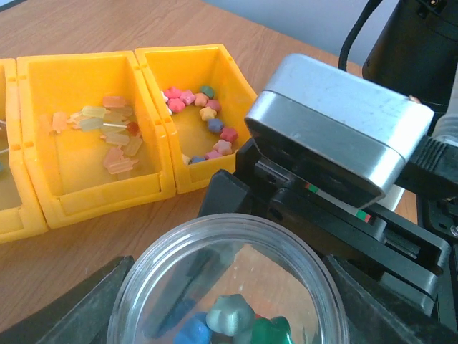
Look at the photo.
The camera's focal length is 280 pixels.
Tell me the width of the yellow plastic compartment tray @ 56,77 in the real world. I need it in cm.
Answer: 11.9 cm
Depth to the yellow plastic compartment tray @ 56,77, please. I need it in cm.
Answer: 31.3 cm
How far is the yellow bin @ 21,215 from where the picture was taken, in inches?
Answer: 9.3 in
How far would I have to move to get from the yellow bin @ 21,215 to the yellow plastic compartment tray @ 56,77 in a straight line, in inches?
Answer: 6.5 in
